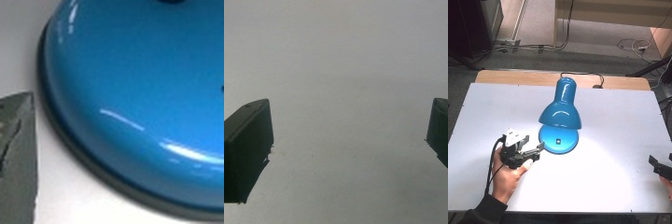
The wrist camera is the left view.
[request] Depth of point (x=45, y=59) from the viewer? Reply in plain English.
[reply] Looking through the camera, point (x=45, y=59) is about 0.192 metres away.
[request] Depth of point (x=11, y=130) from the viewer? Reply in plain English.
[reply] Looking through the camera, point (x=11, y=130) is about 0.085 metres away.
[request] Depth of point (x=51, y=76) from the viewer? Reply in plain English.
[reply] Looking through the camera, point (x=51, y=76) is about 0.182 metres away.
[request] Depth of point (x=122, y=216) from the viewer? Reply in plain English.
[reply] Looking through the camera, point (x=122, y=216) is about 0.165 metres away.
